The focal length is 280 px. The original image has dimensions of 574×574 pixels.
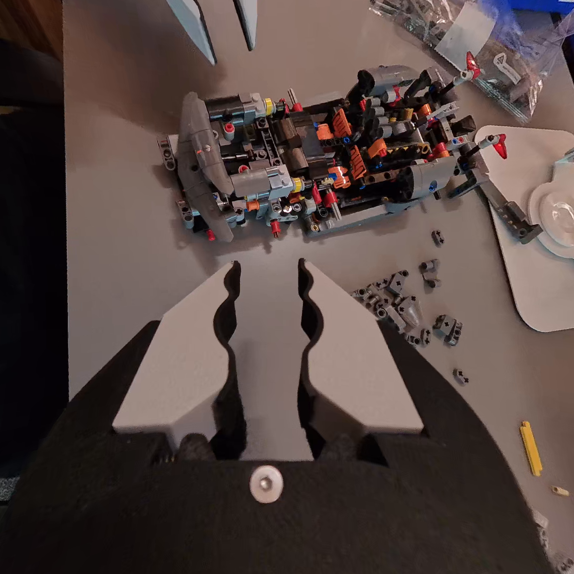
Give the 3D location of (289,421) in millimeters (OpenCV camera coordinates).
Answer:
(0, 100, 208)

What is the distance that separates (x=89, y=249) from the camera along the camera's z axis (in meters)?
0.191

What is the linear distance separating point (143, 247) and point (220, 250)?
0.184 feet

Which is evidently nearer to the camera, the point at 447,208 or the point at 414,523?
the point at 414,523

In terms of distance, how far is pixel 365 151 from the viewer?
0.240m

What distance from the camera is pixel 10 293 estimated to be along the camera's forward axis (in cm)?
18.3

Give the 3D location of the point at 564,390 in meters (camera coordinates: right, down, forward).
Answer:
(0.264, 0.099, 0.287)

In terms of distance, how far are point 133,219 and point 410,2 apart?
0.368 metres

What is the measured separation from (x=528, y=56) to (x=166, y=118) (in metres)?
0.400

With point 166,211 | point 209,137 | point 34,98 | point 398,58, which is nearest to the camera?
point 209,137

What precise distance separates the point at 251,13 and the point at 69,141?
15.6 centimetres

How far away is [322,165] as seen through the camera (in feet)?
0.696

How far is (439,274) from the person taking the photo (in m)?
0.274

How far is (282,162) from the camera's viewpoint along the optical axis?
20.9 centimetres

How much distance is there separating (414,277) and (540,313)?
0.141m

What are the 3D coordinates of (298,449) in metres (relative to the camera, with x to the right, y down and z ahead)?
(0.007, 0.120, 0.206)

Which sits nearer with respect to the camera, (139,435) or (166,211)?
(139,435)

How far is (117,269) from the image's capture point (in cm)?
19.4

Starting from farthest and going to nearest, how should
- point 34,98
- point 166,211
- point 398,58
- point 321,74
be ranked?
point 34,98
point 398,58
point 321,74
point 166,211

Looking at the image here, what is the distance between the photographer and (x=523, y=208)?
12.49 inches

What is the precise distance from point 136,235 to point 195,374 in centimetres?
16.9

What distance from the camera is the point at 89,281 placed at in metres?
0.187
